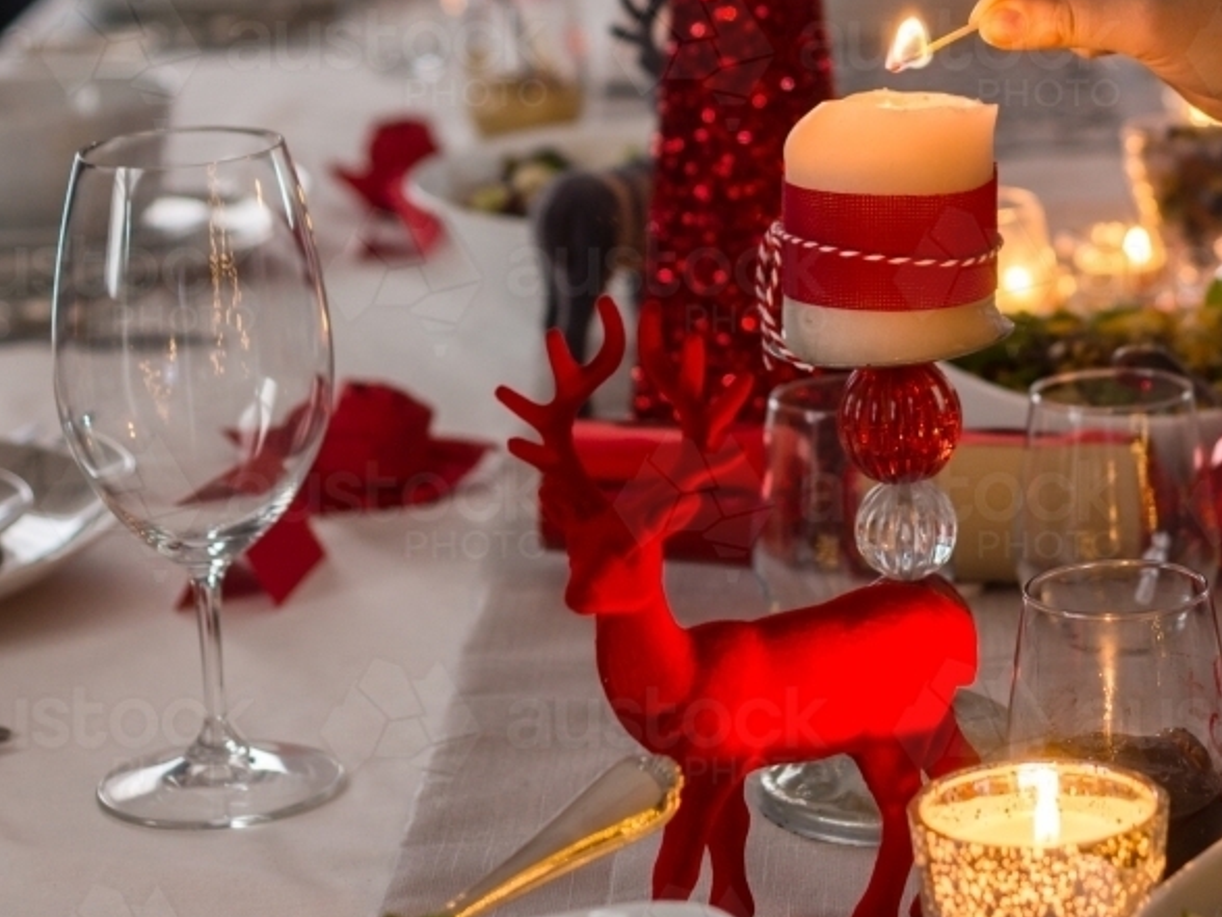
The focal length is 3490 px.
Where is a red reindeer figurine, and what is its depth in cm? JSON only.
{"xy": [749, 668], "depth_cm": 99.2}
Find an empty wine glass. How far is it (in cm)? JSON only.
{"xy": [198, 408], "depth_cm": 108.9}
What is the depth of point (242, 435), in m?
1.096
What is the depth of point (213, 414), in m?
1.091
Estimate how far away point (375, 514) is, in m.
1.346
